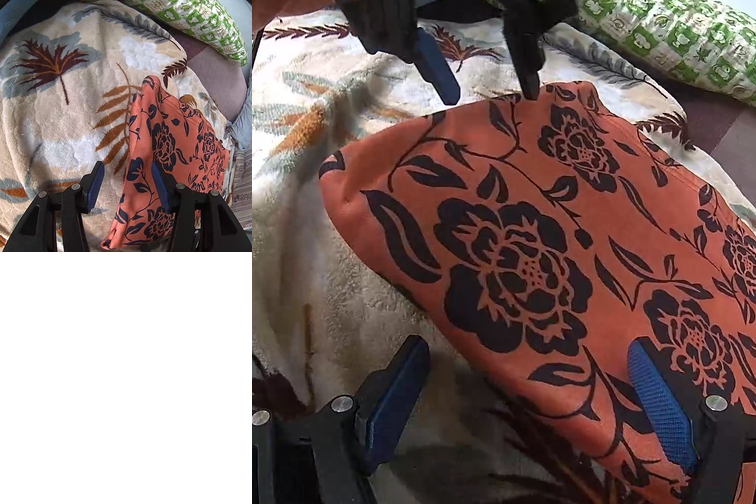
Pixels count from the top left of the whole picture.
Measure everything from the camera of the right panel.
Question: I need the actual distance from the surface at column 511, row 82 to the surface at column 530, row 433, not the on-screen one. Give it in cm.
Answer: 25.3 cm

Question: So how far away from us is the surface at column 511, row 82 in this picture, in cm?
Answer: 24.2 cm

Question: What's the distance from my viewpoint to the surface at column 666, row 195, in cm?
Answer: 20.5 cm

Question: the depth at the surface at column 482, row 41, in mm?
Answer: 288 mm

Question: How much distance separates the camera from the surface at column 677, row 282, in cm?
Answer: 15.8 cm

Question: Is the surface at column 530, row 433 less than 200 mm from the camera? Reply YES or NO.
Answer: YES

